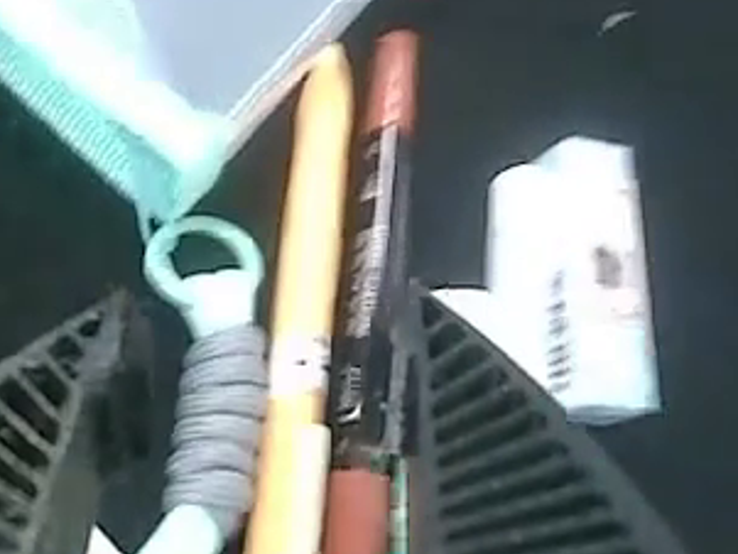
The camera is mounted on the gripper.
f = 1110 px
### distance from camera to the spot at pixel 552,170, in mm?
263

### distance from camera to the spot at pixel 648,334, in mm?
264

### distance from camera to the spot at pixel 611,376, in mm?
242

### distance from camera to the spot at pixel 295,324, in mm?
223

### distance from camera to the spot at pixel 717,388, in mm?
267

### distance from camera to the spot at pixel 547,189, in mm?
259

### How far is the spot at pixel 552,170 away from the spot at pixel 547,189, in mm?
7

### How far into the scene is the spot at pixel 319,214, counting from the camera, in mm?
234

